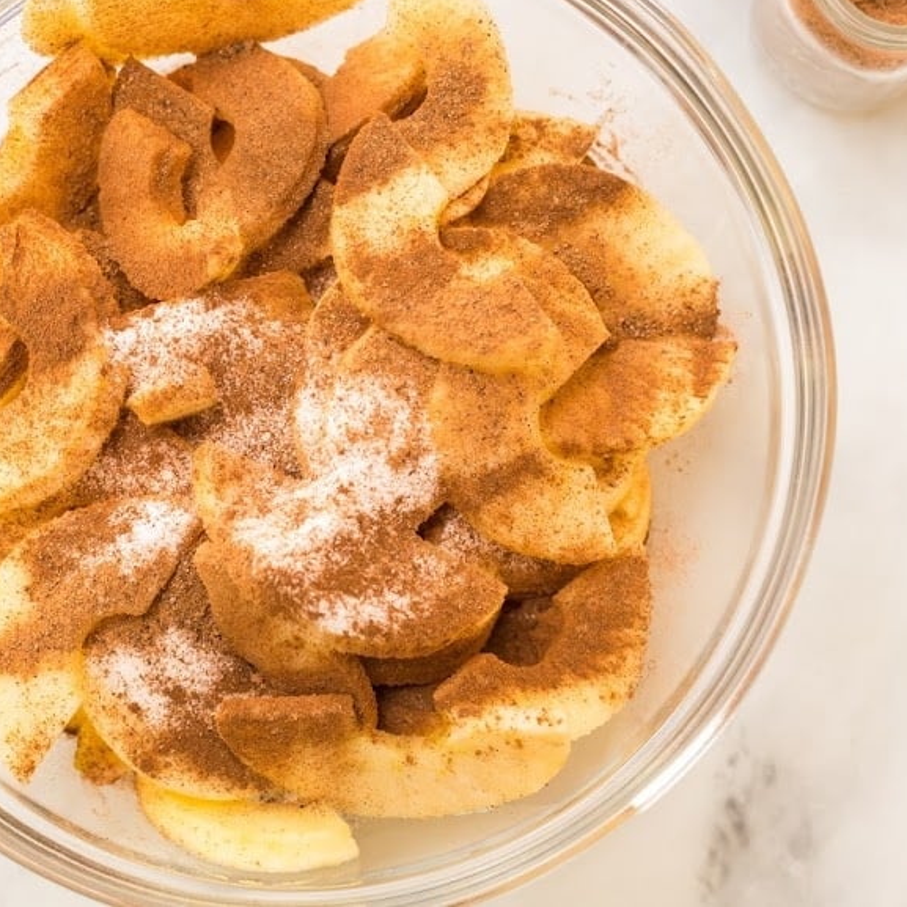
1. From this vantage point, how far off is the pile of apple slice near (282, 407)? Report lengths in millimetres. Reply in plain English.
From where the picture was taken, the pile of apple slice near (282, 407) is about 435mm away.
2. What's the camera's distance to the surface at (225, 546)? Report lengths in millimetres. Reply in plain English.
From where the picture was taken, the surface at (225, 546) is about 410mm away.
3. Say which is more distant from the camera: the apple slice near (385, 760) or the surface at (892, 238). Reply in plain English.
From the camera's viewpoint, the farther of the apple slice near (385, 760) and the surface at (892, 238) is the surface at (892, 238).
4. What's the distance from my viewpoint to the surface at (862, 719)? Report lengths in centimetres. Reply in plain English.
The estimated depth of the surface at (862, 719) from the camera is 49.1cm.
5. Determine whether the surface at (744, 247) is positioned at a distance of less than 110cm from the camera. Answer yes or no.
Yes
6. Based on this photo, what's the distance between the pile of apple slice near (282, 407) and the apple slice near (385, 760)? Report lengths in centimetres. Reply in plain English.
The pile of apple slice near (282, 407) and the apple slice near (385, 760) sit about 8.3cm from each other.
